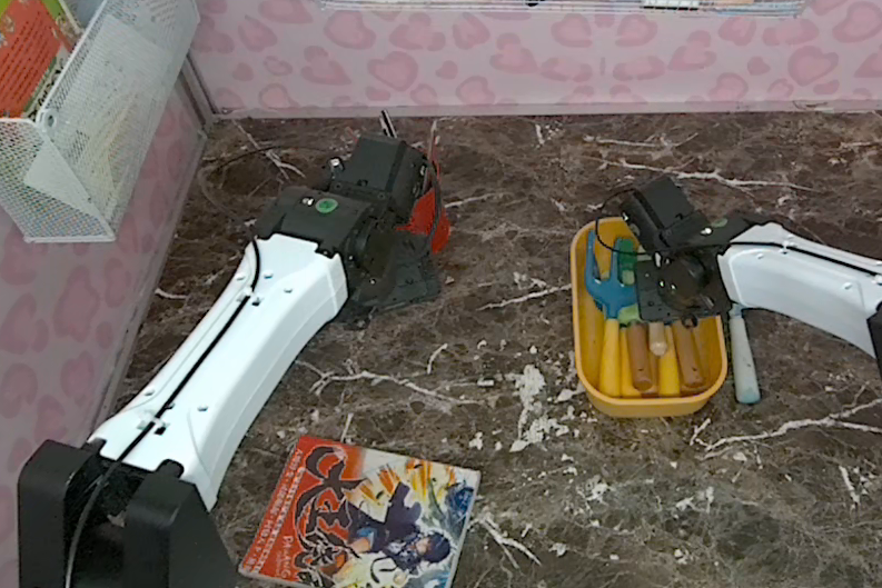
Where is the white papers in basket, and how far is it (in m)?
(111, 91), 0.876 m
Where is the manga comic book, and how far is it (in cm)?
(363, 524), 84.7 cm
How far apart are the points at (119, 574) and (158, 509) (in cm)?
6.8
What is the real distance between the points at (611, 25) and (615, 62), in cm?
6.9
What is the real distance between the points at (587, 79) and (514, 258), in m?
0.32
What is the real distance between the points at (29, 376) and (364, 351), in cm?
34.7
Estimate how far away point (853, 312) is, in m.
0.59
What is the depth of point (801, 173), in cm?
116.5
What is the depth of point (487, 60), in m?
1.21
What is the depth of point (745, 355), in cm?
96.0
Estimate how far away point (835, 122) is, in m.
1.22
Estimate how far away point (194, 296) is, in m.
1.04
